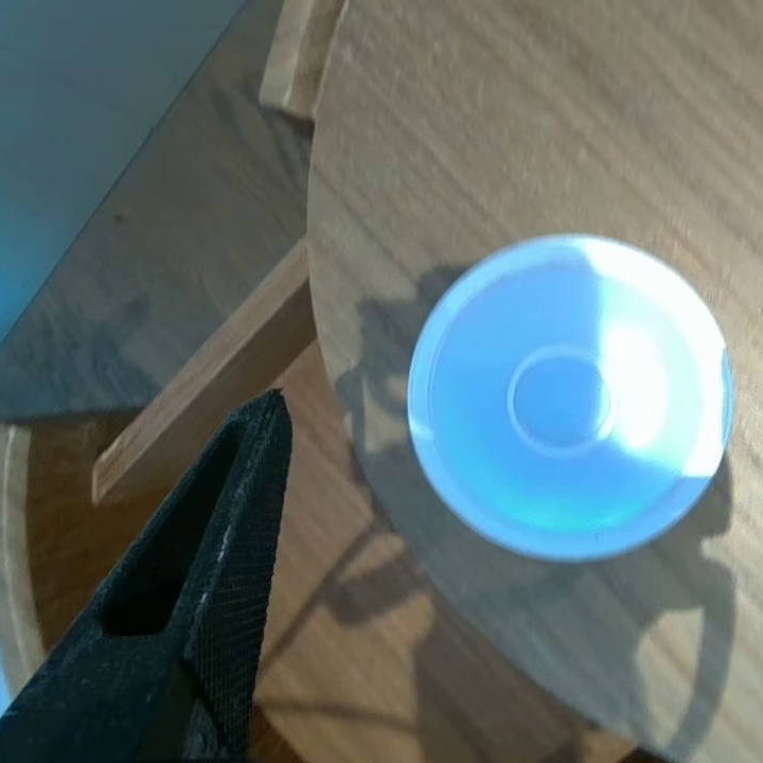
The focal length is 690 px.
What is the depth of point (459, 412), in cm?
18.1
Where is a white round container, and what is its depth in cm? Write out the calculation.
Pixel: (573, 395)
Opposite edges: (571, 235), (571, 561)
Size in the image = 561 - 235 = 326 px
Physical size ≈ 8.0 cm
Depth = focal length × physical size / size in the image = 690 × 8.0 / 326 = 16.9 cm
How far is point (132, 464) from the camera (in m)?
0.312
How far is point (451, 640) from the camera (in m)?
0.336
